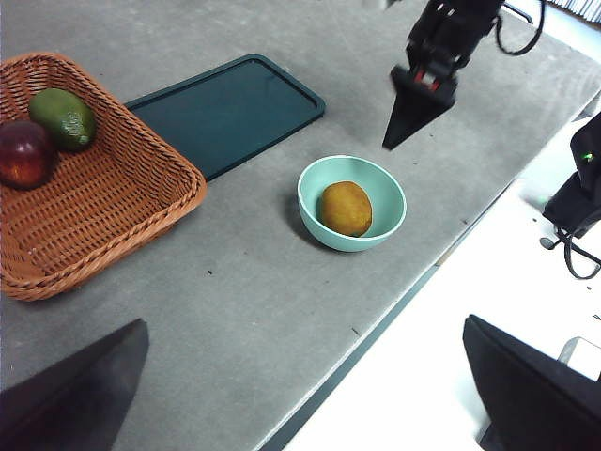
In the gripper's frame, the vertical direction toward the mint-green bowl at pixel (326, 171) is down.
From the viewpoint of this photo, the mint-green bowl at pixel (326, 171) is 19.5 in away.
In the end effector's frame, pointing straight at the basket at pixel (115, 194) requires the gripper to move down.
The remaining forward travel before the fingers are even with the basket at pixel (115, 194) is 13.3 in.
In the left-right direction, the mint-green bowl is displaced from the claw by 0.8 in to the right.
